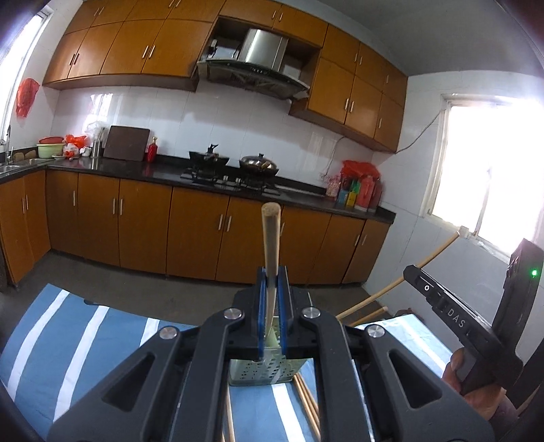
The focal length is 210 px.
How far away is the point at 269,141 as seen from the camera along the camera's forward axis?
1.860 metres

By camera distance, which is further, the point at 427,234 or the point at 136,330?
the point at 427,234

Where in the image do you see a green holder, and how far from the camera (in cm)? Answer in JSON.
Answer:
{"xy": [260, 372], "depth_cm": 29.7}

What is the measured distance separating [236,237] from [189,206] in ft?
1.307

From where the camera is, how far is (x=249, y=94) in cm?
165.1

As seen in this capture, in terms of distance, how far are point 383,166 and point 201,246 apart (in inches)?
79.40

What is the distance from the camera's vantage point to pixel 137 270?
138.1 centimetres

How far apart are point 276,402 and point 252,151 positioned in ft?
6.097

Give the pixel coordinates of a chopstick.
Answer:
(270, 245)

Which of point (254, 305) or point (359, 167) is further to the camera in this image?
point (359, 167)

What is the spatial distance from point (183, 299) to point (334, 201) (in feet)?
5.345

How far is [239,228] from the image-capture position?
1449mm

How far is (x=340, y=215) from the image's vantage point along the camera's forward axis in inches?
64.93

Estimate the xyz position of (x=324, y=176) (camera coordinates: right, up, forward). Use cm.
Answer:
(56.3, 48.5, 213.3)

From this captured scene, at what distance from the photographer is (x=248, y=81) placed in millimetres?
1410

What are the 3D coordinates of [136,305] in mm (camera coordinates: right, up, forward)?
(-884, -547, 1082)

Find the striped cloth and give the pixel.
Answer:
(78,340)

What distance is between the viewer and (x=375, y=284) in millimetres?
1933

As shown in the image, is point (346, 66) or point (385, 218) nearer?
point (346, 66)

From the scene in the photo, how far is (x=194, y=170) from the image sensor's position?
152.5cm
